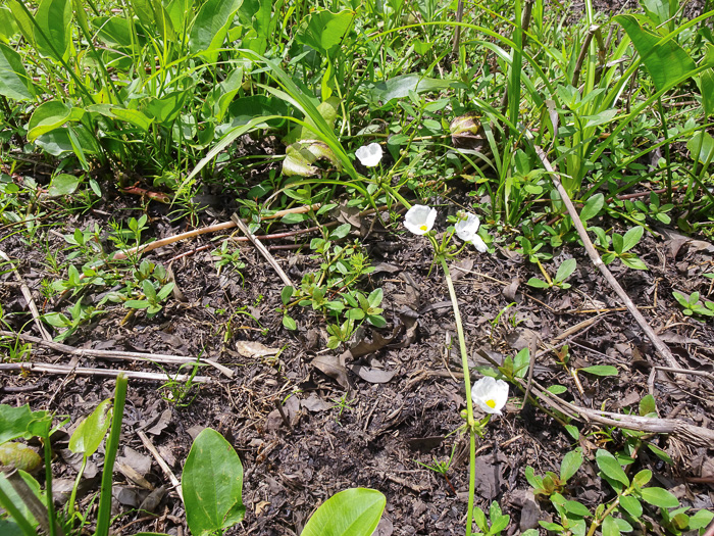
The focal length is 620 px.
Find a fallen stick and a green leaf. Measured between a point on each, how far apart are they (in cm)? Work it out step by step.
Fallen stick: pixel (605, 269), depth ≈ 49.9 cm
Green leaf: pixel (657, 53), depth ≈ 48.8 cm
Difference across the image ≈ 17.4 cm
Depth difference = 49.9 - 48.8 = 1.1 cm
Total distance = √(difference across the image² + depth difference²) = √(17.4² + 1.1²) = 17.4 cm
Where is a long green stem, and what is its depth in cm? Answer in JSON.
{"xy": [467, 394], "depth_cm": 42.4}
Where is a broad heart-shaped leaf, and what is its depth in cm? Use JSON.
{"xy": [348, 514], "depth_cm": 38.3}
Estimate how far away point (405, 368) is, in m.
0.51
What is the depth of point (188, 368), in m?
0.50
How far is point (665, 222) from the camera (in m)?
0.57
